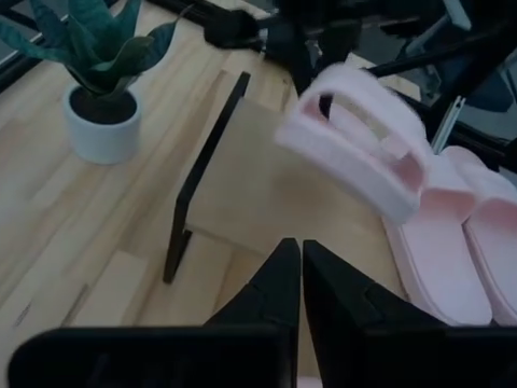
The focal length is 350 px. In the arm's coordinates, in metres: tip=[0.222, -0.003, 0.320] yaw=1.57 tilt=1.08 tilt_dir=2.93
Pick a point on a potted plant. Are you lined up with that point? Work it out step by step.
Potted plant: at (92, 42)
Spot straight below the gripper: below the image
Error right in the image ≈ -0.156 m
Error up in the image ≈ 0.309 m
Image right, in the arm's axes = (cos(yaw), sin(yaw)) = (cos(1.57), sin(1.57)) = (0.001, 1.000)
Image up, in the arm's axes = (-sin(yaw), cos(yaw)) = (-1.000, 0.001)
Move = error right * image right + error up * image up = -0.156 * (0.001, 1.000) + 0.309 * (-1.000, 0.001) = (-0.309, -0.156) m
Goal = tip + move = (0.222, -0.003) + (-0.309, -0.156) = (-0.087, -0.159) m
Length of the move = sqrt((-0.309)^2 + (-0.156)^2) = 0.346 m
Lined up (within 0.02 m)? 0.346 >= 0.02, so no
